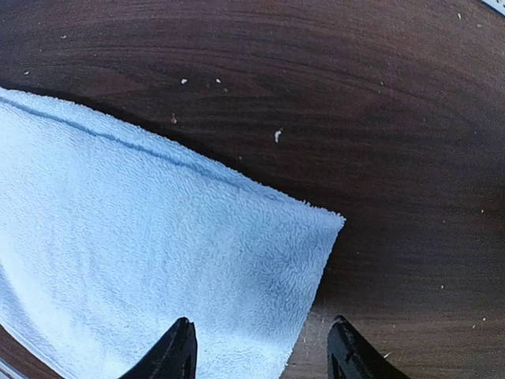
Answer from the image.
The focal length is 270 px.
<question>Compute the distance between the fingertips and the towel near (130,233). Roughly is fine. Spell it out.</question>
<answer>nine centimetres</answer>
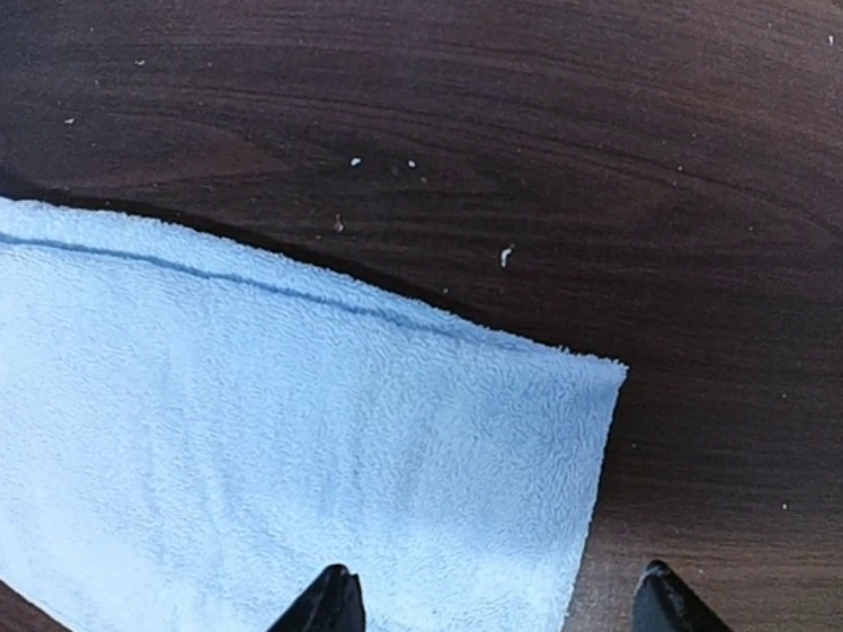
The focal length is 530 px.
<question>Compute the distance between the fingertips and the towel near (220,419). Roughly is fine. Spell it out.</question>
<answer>twelve centimetres</answer>
